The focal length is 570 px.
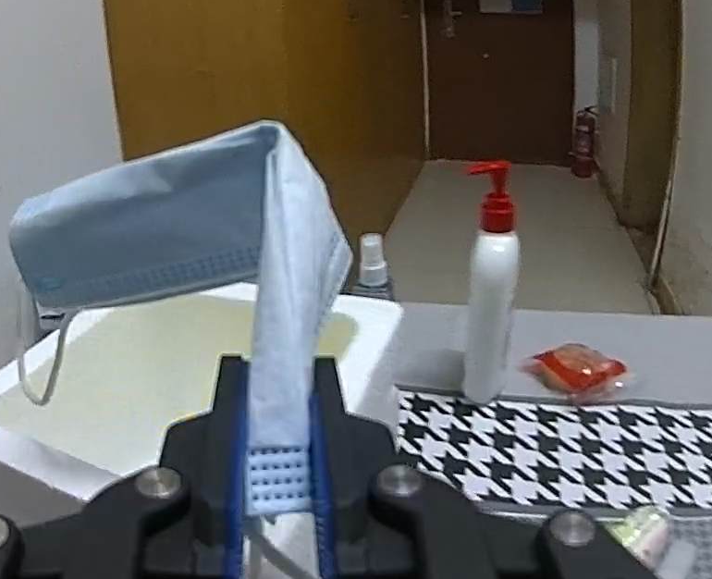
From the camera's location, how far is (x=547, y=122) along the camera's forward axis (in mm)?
3670

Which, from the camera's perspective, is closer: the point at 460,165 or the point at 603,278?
the point at 603,278

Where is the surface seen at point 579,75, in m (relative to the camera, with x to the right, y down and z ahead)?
(1.568, -1.398, 3.467)

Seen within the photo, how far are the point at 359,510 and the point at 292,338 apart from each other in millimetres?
39

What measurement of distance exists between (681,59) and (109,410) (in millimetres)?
2185

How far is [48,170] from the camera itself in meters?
1.35

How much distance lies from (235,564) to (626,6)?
3106 millimetres

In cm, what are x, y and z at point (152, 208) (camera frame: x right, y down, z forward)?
(-4.9, -1.9, 12.9)

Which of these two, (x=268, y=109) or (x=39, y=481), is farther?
(x=268, y=109)

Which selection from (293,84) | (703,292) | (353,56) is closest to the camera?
(293,84)

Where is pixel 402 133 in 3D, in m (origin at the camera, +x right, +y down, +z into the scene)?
(0.268, -0.848, 3.037)

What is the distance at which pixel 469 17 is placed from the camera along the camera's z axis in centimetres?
347.9

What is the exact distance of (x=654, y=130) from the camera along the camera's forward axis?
2.45 metres

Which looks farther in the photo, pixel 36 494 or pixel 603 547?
pixel 36 494

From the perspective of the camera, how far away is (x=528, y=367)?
0.52 m

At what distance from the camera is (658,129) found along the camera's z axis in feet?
7.97

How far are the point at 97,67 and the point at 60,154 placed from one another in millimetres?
312

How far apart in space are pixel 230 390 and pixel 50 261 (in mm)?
75

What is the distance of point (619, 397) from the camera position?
46.6 centimetres

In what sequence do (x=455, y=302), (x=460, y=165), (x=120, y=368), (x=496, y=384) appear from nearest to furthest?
(x=120, y=368)
(x=496, y=384)
(x=455, y=302)
(x=460, y=165)

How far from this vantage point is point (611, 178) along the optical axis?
302.0 centimetres

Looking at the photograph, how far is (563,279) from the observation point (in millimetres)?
2305

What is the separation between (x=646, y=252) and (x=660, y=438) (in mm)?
2315
